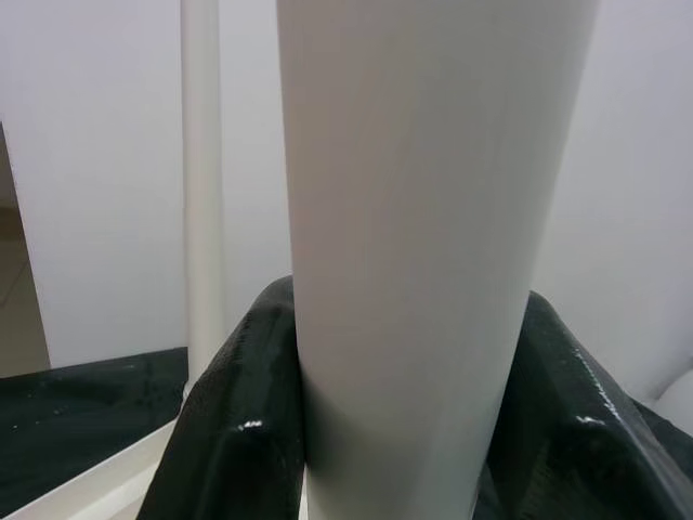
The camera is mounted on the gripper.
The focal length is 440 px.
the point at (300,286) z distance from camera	6.1 cm
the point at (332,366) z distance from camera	6.2 cm
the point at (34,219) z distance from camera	43.8 cm
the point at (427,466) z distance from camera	6.5 cm
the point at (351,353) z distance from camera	5.9 cm
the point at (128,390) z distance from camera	49.6 cm
